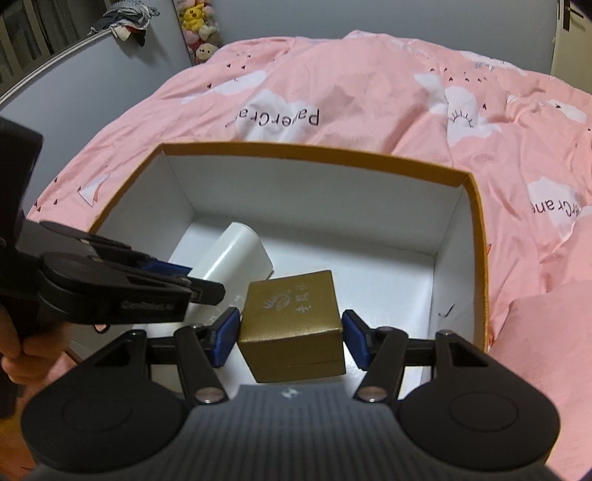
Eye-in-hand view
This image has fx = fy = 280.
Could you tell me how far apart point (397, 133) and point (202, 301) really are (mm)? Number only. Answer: 321
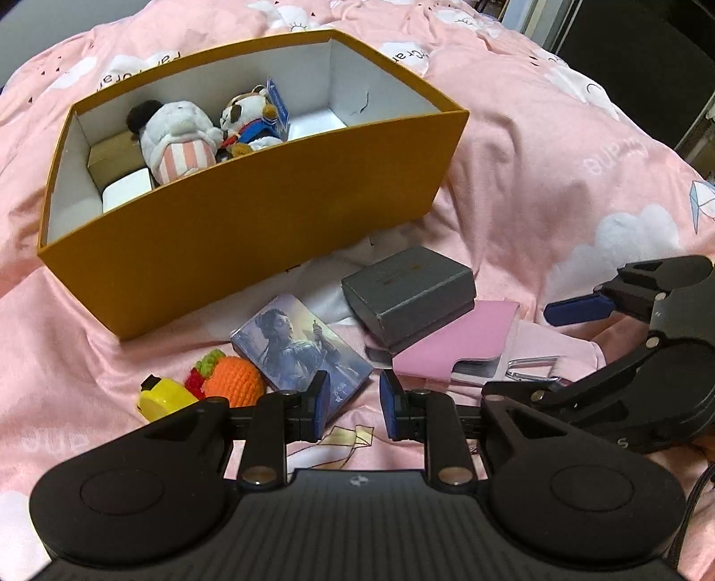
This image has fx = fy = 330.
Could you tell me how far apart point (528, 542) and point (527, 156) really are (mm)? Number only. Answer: 283
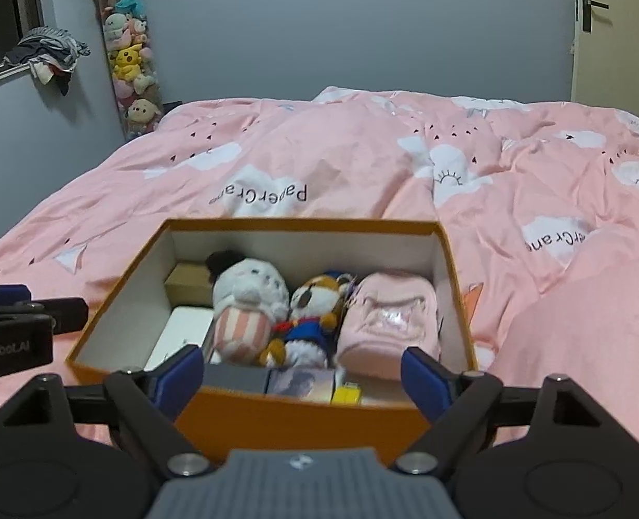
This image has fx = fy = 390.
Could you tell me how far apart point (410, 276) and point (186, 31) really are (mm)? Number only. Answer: 2086
